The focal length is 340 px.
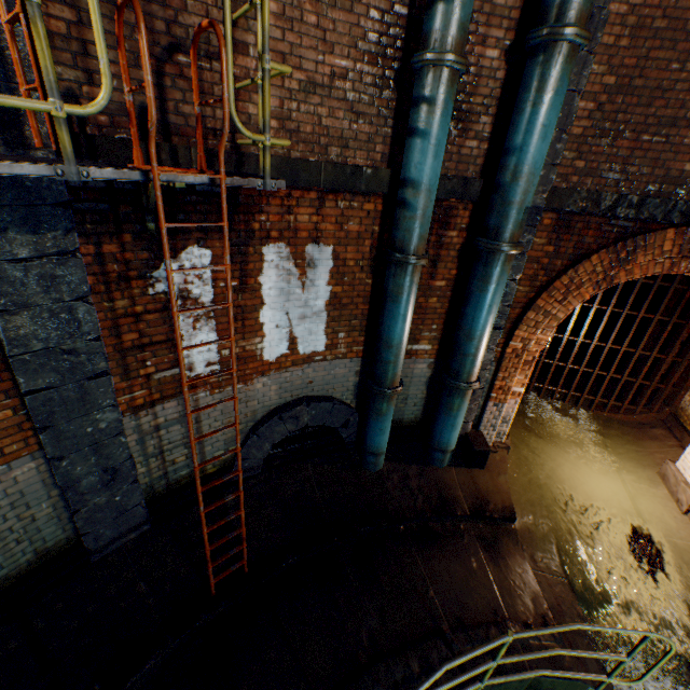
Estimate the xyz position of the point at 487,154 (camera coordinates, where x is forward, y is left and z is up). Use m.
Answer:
(4.52, -1.87, 2.49)

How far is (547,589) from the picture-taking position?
479 centimetres

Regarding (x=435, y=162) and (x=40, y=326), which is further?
(x=435, y=162)

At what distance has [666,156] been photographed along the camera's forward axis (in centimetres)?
448

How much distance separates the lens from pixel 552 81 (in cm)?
370

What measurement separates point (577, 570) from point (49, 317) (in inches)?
293

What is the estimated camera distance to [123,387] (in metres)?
3.79

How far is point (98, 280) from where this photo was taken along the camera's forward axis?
325 cm

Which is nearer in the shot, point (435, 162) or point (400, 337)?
point (435, 162)

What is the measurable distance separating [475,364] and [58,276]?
5.12 m

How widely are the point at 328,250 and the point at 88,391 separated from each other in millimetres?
3072

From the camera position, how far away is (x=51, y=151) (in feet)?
8.48

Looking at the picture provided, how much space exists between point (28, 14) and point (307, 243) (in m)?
2.88

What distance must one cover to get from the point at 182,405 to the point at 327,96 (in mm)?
3987

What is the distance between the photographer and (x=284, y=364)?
16.5ft

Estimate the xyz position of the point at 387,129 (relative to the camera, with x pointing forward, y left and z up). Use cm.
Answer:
(412, -51, 257)

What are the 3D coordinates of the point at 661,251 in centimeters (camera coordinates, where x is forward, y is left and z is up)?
(482, -442, 130)

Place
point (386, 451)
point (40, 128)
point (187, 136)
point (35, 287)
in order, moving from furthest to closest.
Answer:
1. point (386, 451)
2. point (187, 136)
3. point (35, 287)
4. point (40, 128)

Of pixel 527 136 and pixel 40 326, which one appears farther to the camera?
pixel 527 136

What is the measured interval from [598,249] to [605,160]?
117cm

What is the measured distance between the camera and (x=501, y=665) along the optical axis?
13.0 ft

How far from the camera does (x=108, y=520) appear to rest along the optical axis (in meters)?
4.04

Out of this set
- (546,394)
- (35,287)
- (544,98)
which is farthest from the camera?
(546,394)
